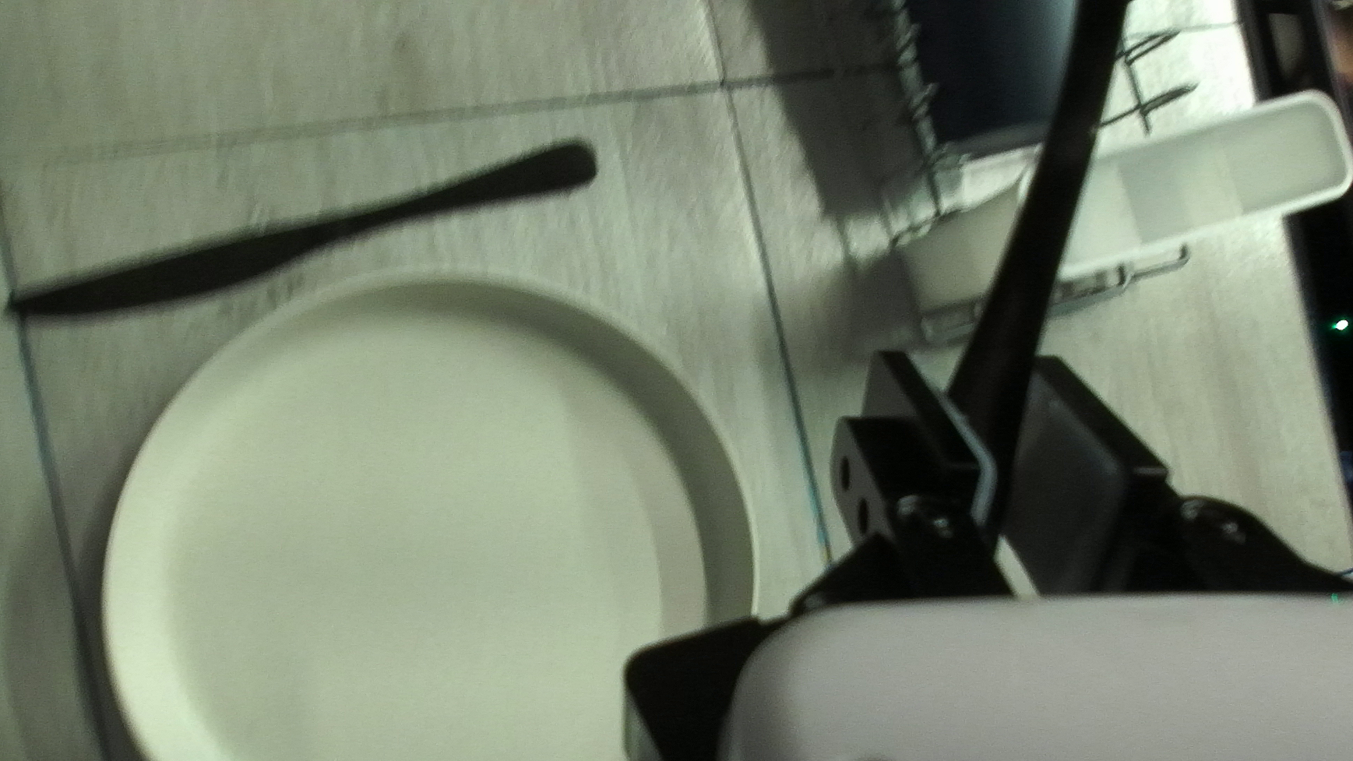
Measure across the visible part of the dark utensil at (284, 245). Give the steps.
Real size ≈ 23.4 cm
Edge pixels: (33, 315), (595, 160)
Size in the image = √((595 - 33)² + (315 - 160)²) = 583 px
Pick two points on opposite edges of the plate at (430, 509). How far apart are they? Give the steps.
Real size ≈ 24.8 cm
Edge pixels: (107, 560), (751, 560)
Size in the image = 751 - 107 = 644 px
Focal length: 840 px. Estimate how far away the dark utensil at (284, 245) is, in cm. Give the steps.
Distance = focal length · real size / size in the image = 840 · 23.4 / 583 = 33.7 cm
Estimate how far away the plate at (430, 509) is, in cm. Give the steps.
Distance = focal length · real size / size in the image = 840 · 24.8 / 644 = 32.3 cm
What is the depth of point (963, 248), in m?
0.39
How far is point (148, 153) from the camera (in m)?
0.34
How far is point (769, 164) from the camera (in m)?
0.40
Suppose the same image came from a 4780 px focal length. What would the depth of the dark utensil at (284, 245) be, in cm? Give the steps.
Distance = focal length · real size / size in the image = 4780 · 23.4 / 583 = 191.9 cm
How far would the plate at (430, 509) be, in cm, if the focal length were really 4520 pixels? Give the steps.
Distance = focal length · real size / size in the image = 4520 · 24.8 / 644 = 174.1 cm
